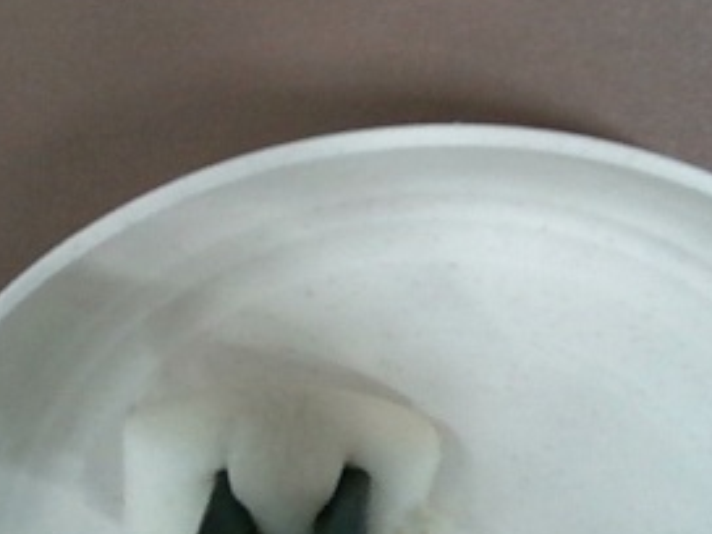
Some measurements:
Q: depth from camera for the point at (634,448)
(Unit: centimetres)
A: 17.9
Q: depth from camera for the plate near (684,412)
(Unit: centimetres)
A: 17.6
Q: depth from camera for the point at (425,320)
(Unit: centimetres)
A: 17.4
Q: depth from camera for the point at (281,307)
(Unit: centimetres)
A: 17.4
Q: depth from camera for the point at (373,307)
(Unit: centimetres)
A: 17.4
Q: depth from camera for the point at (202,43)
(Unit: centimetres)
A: 16.3
